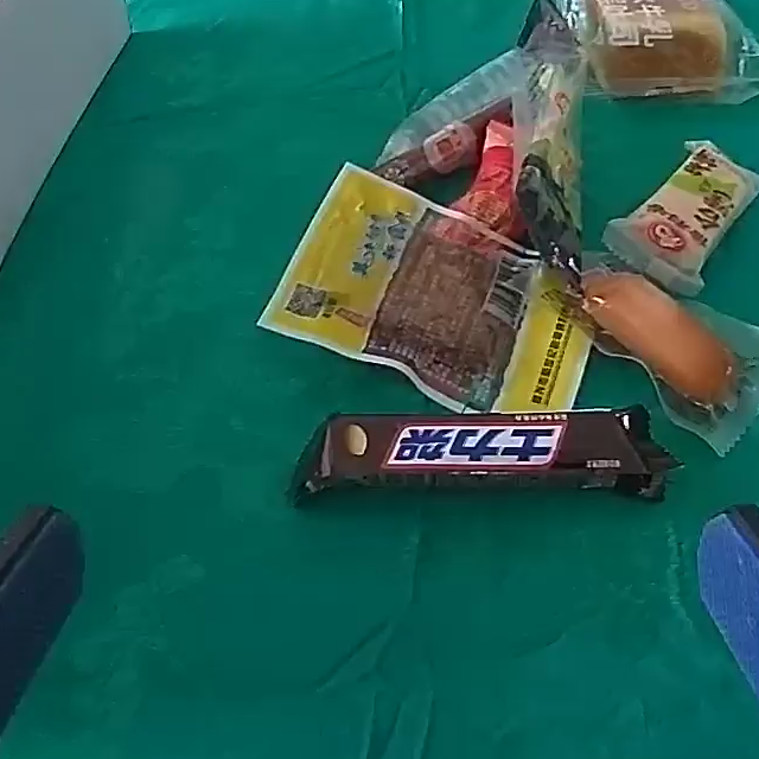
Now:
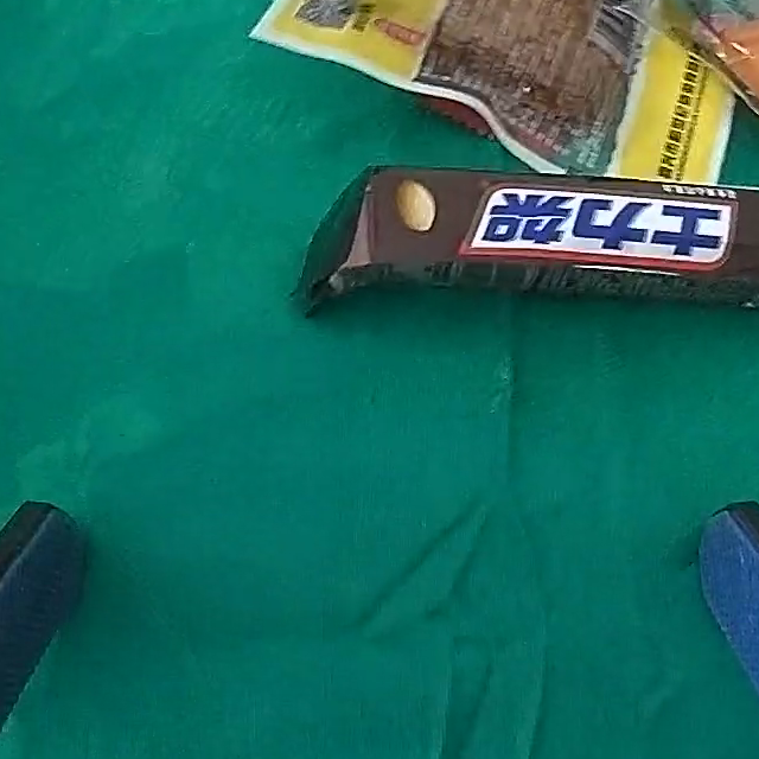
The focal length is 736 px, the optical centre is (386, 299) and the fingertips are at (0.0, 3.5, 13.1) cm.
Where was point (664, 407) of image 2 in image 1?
[519, 556]
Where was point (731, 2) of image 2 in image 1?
[606, 256]
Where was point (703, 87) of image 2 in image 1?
[569, 332]
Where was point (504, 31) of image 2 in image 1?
[423, 312]
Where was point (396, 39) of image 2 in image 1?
[351, 323]
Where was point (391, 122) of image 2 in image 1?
[348, 382]
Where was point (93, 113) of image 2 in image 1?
[151, 368]
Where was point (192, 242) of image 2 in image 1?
[223, 461]
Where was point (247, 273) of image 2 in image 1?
[257, 480]
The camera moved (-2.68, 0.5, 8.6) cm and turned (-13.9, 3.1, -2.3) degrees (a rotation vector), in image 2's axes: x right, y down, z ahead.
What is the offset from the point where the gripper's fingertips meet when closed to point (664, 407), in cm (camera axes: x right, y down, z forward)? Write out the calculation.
Same point in image 1: (519, 556)
Lens distortion: large, but it mostly cancels out here
Corrected for the turn = (519, 556) rotated by (13.9, -3.1, 2.3) degrees = (466, 371)
Shift in x = 466 − 664 = -198 px
Pixels from centre = 466 − 386 = 80 px
Depth = (focal length × move right − pixels from centre × move ahead) / shift = (736 × (-2.68) − 80 × 8.6) / (-198) = (-1972.48 − 688) / (-198) = -2660.48 / (-198) = 13.4 cm
Right of the camera ≈ 5.4 cm
Down from the camera ≈ 2.1 cm
From the fingertips = (right, down, depth) − fingertips = (5.4, 2.1, 13.4) − (0.0, 3.5, 13.1) = (5.4, -1.4, 0.3) cm
Between the fingers? no
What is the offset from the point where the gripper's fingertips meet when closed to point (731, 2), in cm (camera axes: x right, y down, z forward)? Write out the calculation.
Same point in image 1: (606, 256)
Lens distortion: too large to triangulate
Estimated depth ≈ 17.8 cm
Right of the camera ≈ 9.7 cm
Down from the camera ≈ -8.3 cm
From the fingertips = (right, down, depth) − fingertips = (9.7, -8.3, 17.8) − (0.0, 3.5, 13.1) = (9.7, -11.8, 4.7) cm
Between the fingers? no
